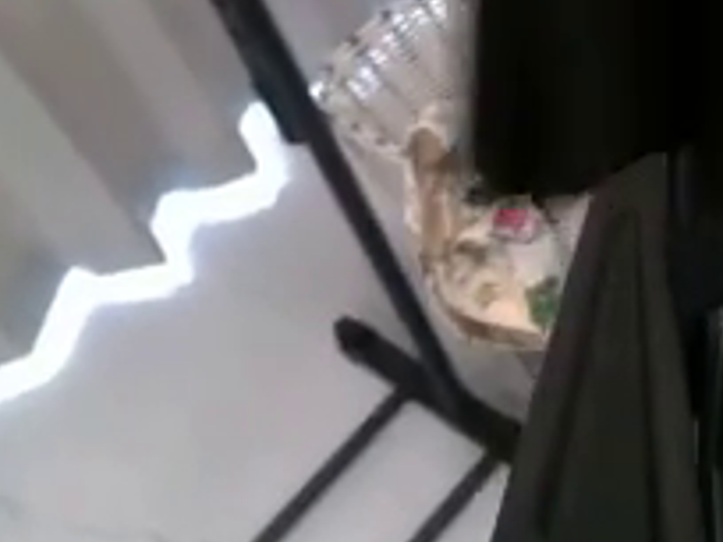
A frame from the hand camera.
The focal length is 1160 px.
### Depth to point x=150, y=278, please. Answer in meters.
It's 1.54 m away.

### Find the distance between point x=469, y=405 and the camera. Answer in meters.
1.20 m, roughly.

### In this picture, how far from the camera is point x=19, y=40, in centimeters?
Around 137 cm.

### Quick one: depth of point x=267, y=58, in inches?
Depth: 34 in.

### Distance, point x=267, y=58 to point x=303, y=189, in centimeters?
It comes to 70 cm.

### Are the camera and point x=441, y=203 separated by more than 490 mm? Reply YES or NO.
YES

